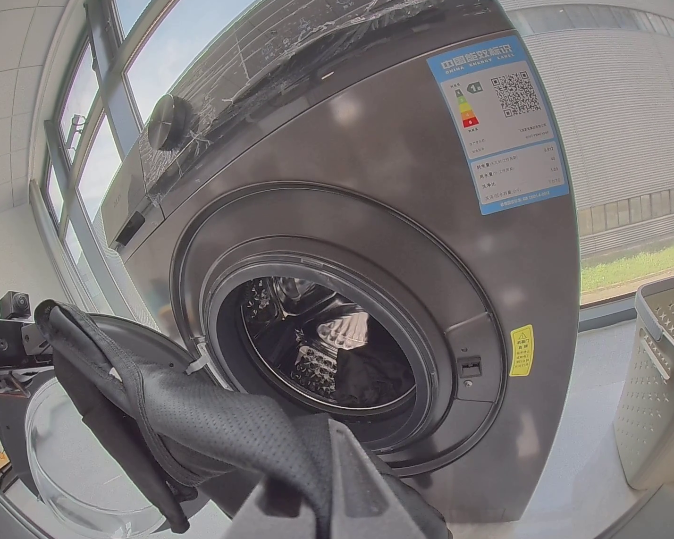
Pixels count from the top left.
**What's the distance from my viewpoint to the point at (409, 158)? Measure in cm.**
Depth: 15.6 cm.

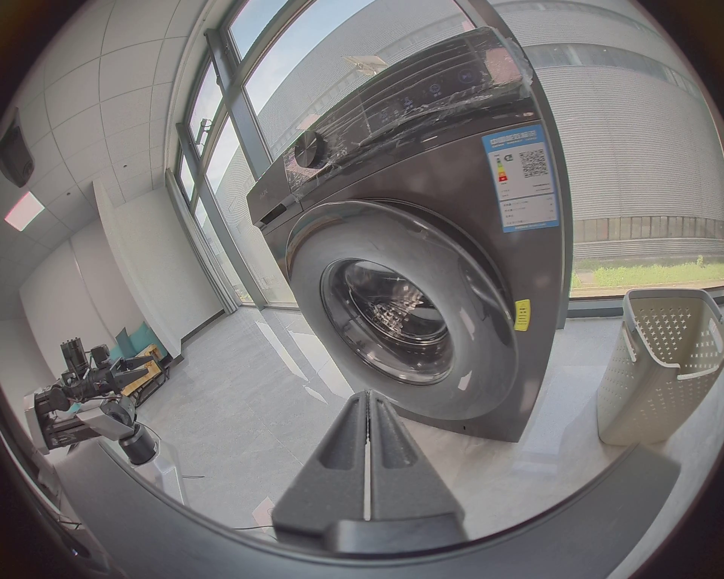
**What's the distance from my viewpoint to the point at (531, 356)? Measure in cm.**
Depth: 24.0 cm.

